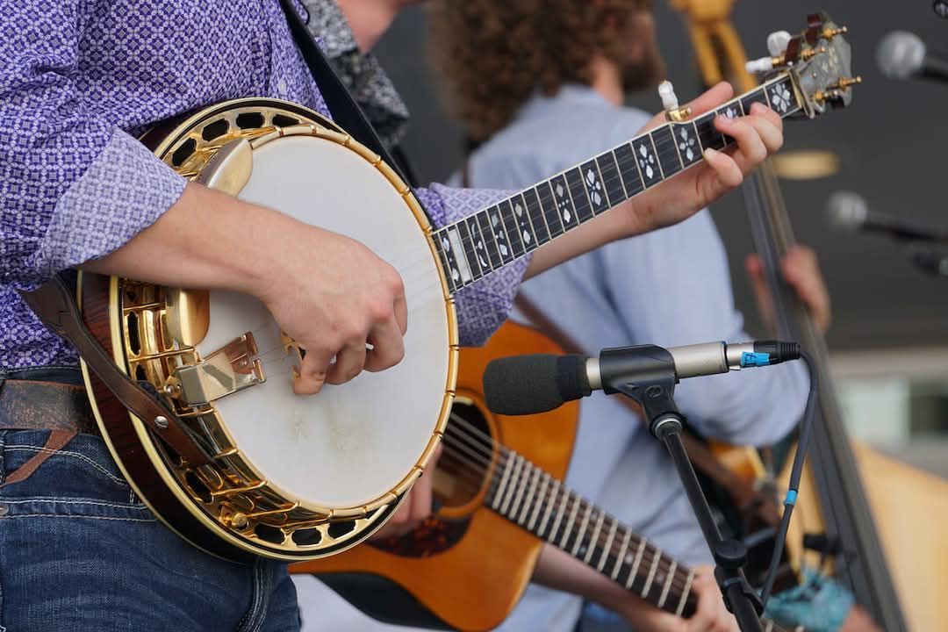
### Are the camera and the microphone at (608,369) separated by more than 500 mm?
Yes.

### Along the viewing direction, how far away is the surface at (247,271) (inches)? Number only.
46.8

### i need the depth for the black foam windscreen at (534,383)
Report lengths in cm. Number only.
125.9

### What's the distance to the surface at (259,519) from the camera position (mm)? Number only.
1263

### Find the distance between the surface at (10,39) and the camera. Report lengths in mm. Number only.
1150

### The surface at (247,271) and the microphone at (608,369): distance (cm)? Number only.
26.3

